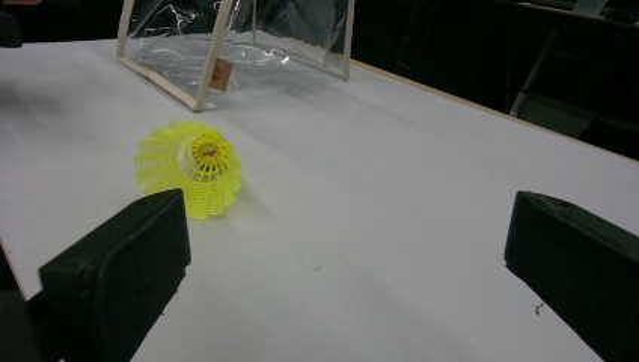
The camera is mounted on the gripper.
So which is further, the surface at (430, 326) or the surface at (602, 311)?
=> The surface at (430, 326).
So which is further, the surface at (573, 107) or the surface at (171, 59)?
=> The surface at (573, 107).
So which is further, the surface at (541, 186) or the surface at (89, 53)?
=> The surface at (89, 53).
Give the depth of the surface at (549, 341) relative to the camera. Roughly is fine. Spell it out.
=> Eighteen centimetres.
